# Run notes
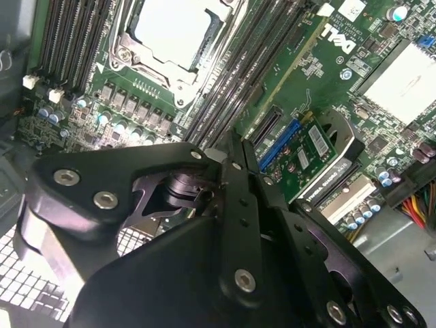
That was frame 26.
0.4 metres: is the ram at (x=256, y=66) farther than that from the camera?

Nope.

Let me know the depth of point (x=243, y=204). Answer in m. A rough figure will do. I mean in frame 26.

0.10

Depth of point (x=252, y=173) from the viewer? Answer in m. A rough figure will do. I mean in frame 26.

0.14

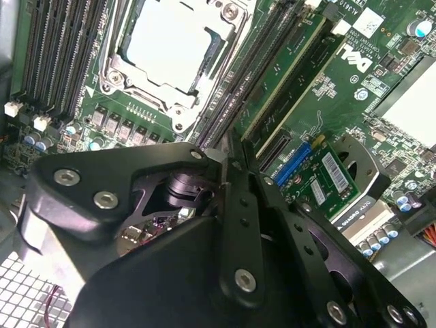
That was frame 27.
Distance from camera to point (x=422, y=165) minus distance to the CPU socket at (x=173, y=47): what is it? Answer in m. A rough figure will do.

0.04

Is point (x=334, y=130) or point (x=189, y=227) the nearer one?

point (x=189, y=227)

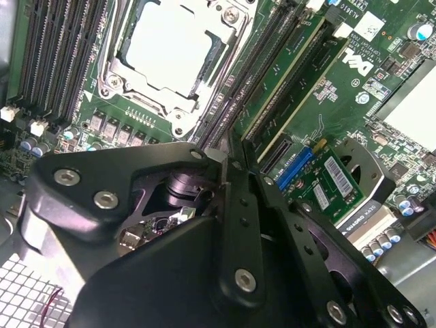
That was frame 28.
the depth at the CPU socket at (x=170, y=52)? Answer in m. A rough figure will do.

0.16

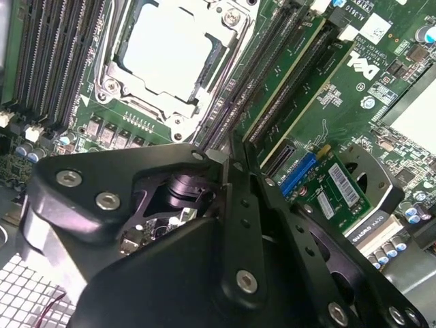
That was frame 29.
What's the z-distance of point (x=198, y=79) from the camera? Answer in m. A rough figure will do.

0.16

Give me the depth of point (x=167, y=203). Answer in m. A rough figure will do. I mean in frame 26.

0.11

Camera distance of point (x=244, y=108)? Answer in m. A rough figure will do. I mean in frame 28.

0.18

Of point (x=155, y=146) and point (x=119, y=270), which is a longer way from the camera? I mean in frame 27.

point (x=155, y=146)

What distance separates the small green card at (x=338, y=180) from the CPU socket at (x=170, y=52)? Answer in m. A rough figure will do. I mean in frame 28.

0.12

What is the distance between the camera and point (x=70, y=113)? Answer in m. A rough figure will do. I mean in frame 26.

0.23

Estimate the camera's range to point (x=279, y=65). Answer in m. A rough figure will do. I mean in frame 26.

0.19

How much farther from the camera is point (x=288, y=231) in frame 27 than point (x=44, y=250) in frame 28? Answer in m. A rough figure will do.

0.02

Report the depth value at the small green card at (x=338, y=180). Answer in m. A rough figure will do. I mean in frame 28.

0.15

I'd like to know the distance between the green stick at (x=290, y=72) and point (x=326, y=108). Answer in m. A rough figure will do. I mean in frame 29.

0.04

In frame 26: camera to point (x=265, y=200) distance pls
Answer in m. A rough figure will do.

0.12

